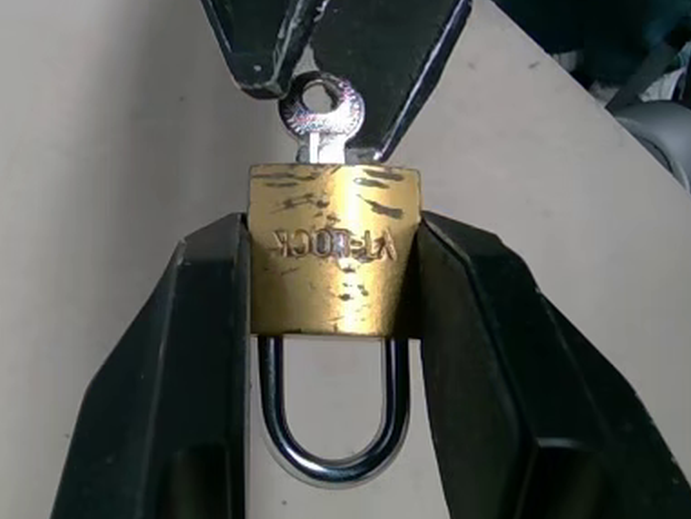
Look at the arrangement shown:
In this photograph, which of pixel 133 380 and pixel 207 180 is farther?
pixel 207 180

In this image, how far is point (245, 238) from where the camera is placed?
0.292ft

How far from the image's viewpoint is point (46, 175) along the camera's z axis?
231mm

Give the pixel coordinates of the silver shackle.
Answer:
[330, 418]

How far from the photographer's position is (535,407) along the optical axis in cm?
6.6

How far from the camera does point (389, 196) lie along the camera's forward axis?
9.1 centimetres

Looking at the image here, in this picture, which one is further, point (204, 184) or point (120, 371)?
point (204, 184)

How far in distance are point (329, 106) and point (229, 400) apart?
4.8cm

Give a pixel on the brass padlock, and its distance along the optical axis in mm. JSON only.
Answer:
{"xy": [330, 276], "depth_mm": 89}

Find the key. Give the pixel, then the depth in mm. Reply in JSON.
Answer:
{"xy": [323, 115], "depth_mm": 98}

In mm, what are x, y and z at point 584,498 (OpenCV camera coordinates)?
(20, 20, 65)

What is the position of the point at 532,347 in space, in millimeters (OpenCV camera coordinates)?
(17, 8, 71)

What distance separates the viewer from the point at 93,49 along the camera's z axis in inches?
10.25

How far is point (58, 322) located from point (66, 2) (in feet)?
0.460

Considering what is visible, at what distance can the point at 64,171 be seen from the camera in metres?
0.233

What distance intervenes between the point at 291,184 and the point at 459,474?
0.039 metres

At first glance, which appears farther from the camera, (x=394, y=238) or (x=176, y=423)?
(x=394, y=238)

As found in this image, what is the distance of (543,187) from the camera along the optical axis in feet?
0.822

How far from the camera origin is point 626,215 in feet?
0.816
